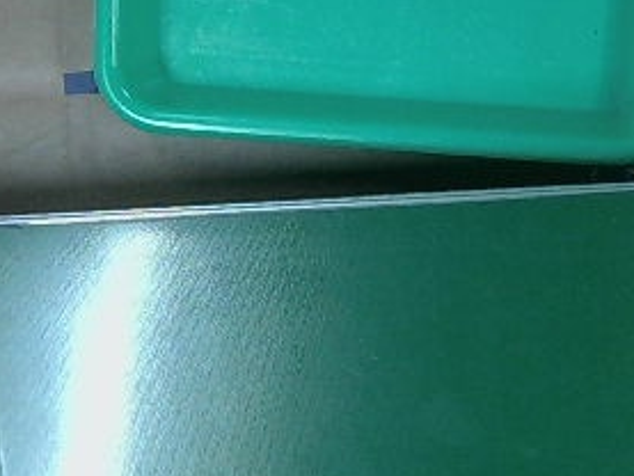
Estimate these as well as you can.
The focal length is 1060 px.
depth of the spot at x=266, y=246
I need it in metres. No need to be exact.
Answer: 0.43
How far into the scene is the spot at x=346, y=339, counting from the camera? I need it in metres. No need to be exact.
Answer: 0.43
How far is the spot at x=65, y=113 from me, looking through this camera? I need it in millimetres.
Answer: 506
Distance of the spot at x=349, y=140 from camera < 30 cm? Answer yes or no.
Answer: No.
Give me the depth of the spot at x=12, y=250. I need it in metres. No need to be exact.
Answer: 0.44
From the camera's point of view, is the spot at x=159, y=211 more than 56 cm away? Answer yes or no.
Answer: No.
